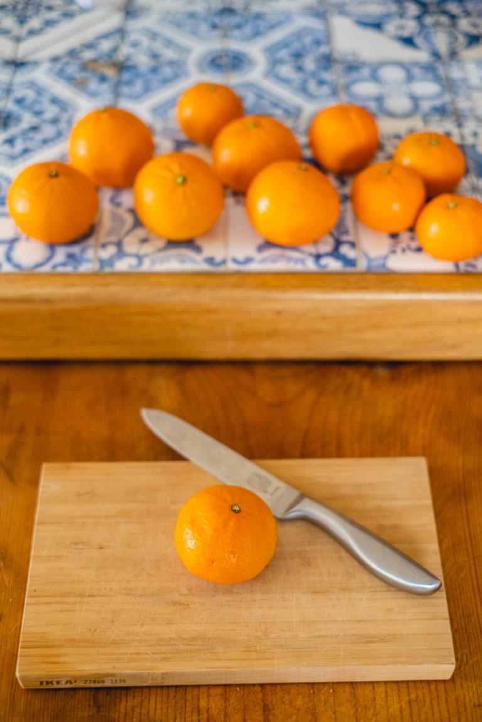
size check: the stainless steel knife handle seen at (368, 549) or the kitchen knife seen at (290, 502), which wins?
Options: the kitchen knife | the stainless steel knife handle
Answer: the kitchen knife
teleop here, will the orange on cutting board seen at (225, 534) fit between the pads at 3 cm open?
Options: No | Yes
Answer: No
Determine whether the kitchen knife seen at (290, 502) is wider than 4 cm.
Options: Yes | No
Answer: No
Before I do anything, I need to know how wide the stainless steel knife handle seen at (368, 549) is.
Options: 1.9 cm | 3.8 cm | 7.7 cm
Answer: 1.9 cm
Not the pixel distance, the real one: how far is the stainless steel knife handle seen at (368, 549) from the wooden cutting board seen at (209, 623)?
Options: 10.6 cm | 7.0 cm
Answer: 10.6 cm
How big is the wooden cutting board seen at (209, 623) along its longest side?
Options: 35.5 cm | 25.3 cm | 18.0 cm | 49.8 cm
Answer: 25.3 cm
